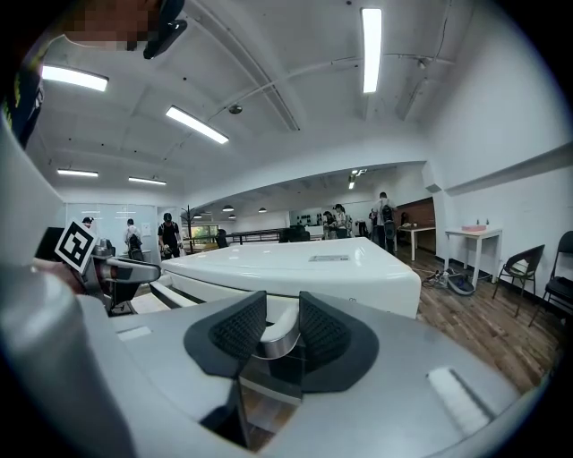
(1) What depth does the camera see the point at x=241, y=193 at? Report lengths in m. Digits only.
Solution: 3.61
(2) ok so the point at x=177, y=144 and the point at x=165, y=176, which one is further away from the camera in this shot
Solution: point at x=165, y=176
(3) Give me the depth of the point at x=337, y=309. Report lengths in m. Digits only.
Solution: 0.07
(4) Estimate the real-world distance between the point at x=243, y=149 and the point at x=197, y=147. Report lengths in m. Digits only.
Solution: 1.34
